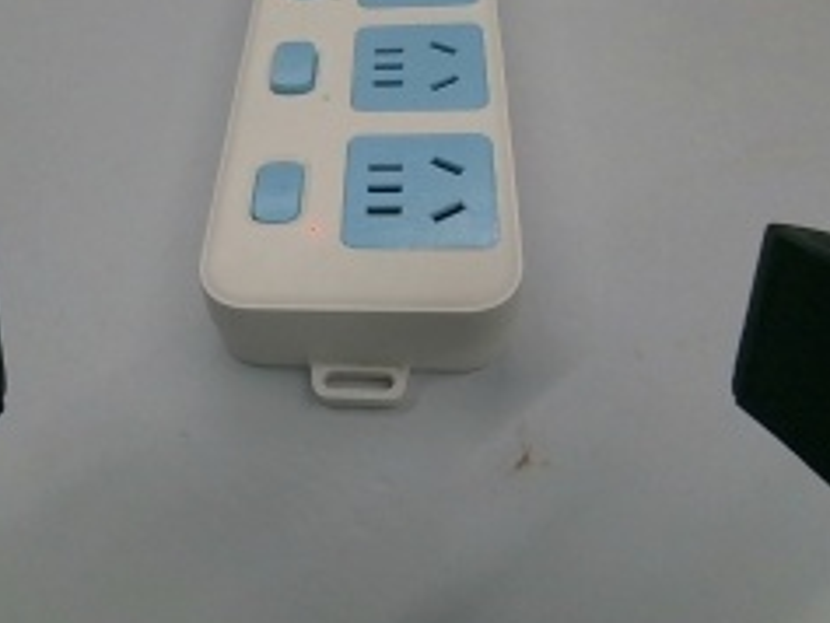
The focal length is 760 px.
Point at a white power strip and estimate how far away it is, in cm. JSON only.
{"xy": [358, 271], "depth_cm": 16.2}
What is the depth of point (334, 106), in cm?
19.3
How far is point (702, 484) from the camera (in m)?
0.157
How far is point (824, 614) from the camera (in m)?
0.141
